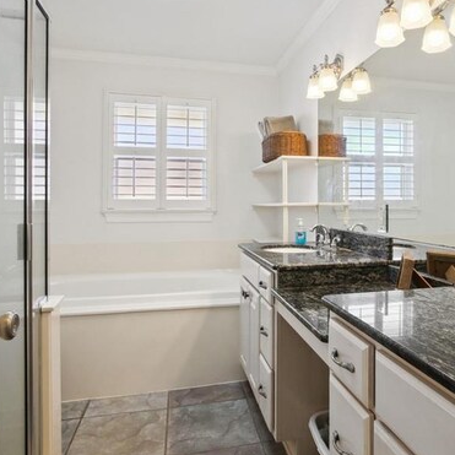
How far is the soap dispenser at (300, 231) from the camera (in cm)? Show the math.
Opposite edges: (300, 217), (300, 245)
True size ≈ 20.3 cm
Apparent size = 245 − 217 = 28 px
Focal length ≈ 350 px
Depth = focal length × true size ÷ apparent size = 350 × 20.3 ÷ 28 = 253.8 cm
